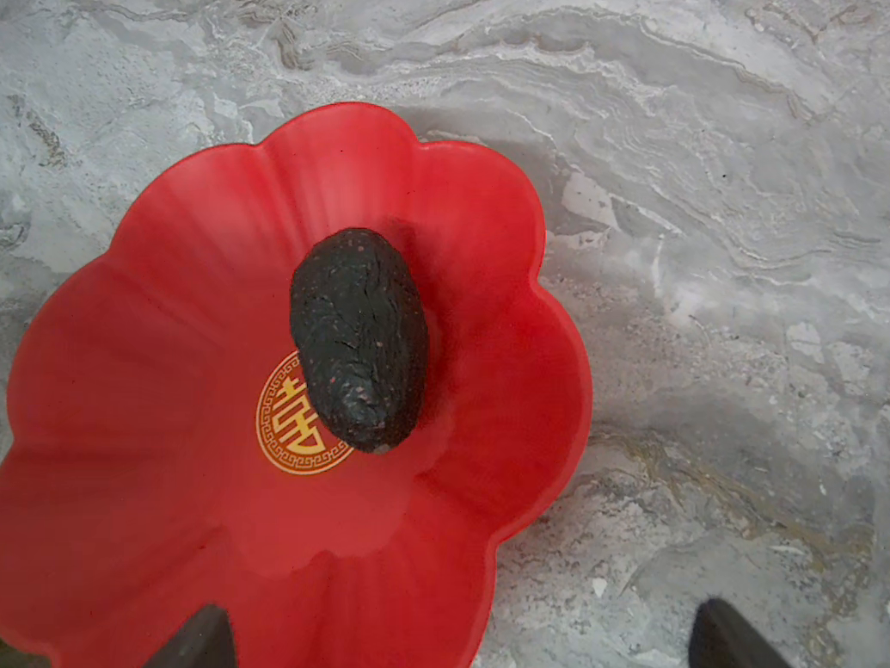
### Quick check: is the hand left or right of the avocado in the frame?
right

### Which sideways direction is away from the gold emblem for the gripper, left or right?
right

### moving the gripper 8.9 centimetres forward: do the fingertips end up past the avocado? Reply YES or NO.
NO

